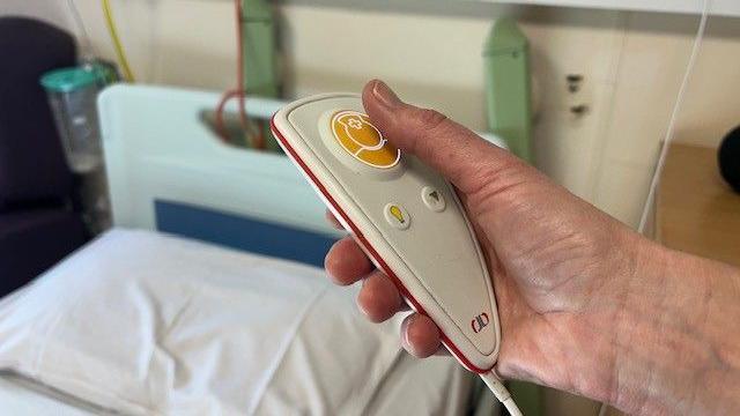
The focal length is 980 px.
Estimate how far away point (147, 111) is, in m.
1.859
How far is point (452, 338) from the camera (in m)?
1.181
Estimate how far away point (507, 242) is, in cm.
128.6
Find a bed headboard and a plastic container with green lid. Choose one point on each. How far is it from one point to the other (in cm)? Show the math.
Bed headboard: at (205, 177), depth ≈ 185.2 cm
Plastic container with green lid: at (78, 112), depth ≈ 206.2 cm
Gap in the image plane ≈ 33.4 cm
Depth gap = 206.2 − 185.2 = 21.0 cm
Straight-line distance = √(gap in the image plane² + depth gap²) = √(33.4² + 21.0²) = 39.5 cm
